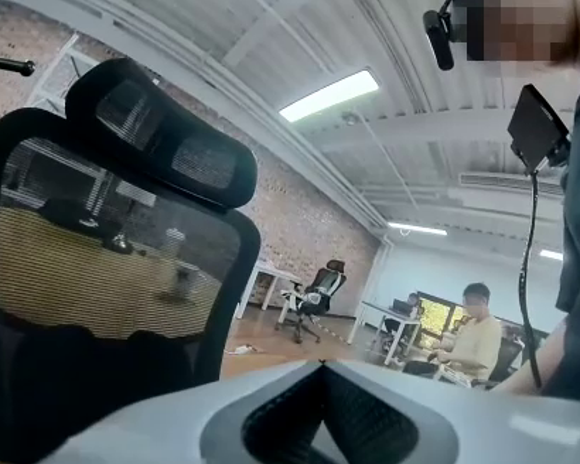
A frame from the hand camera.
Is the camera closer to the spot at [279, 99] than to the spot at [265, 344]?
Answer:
no
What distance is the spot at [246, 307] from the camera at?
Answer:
3.05 m
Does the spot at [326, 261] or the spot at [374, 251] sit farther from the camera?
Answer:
the spot at [374, 251]
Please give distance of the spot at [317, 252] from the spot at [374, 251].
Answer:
2.10 m
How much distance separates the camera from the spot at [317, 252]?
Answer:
4.03 m
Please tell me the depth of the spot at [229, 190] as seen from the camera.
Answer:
0.41 m
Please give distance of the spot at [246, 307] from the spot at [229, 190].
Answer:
2.95 m
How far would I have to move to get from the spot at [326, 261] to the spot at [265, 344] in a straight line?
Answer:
2.40 m
